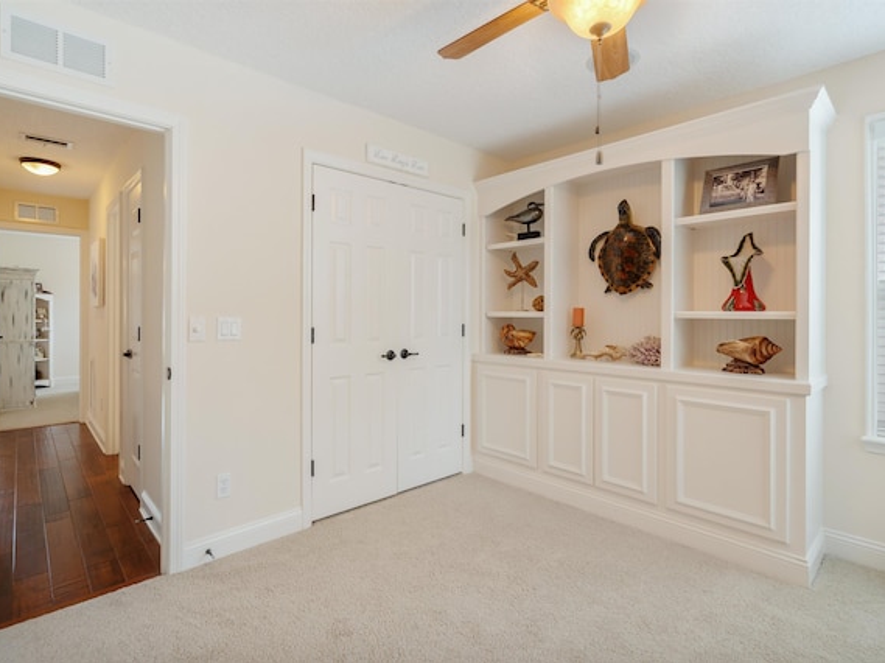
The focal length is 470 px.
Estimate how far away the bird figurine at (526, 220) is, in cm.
355.6
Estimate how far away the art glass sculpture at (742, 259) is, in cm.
264.8
